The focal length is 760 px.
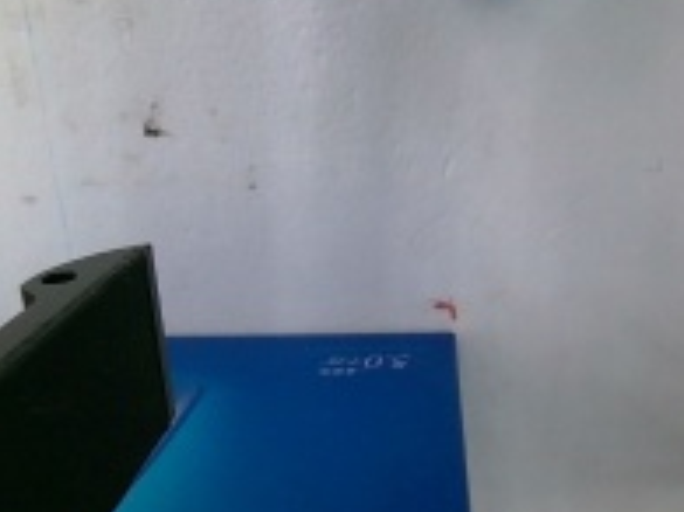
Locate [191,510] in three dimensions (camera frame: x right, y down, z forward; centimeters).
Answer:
(-4.0, 7.0, 21.6)

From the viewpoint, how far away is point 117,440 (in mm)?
91

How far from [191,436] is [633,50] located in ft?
0.690

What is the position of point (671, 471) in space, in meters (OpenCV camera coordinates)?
(0.150, 0.099, 0.330)

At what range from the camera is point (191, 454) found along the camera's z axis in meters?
0.245

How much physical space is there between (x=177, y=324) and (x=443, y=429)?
13.6 centimetres

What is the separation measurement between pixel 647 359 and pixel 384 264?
0.398ft

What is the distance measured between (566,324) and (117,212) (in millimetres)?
189

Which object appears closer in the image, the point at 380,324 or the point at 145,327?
the point at 145,327

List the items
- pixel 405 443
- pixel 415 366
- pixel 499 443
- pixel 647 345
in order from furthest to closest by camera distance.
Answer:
1. pixel 499 443
2. pixel 647 345
3. pixel 415 366
4. pixel 405 443

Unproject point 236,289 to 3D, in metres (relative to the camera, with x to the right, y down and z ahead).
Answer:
(-0.042, 0.014, 0.325)

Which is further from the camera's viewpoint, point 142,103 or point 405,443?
point 142,103

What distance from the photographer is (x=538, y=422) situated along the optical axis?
329 millimetres

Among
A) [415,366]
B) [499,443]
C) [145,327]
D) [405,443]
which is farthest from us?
[499,443]

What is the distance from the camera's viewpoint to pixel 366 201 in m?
0.308

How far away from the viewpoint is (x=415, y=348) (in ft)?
1.005

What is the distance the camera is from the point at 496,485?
34.1 cm

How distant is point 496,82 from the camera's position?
28.7 cm

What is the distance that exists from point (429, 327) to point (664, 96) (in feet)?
0.438

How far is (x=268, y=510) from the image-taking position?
0.213 meters

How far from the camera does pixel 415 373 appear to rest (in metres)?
0.286

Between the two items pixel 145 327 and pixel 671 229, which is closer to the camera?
pixel 145 327

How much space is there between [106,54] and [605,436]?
25.9 cm
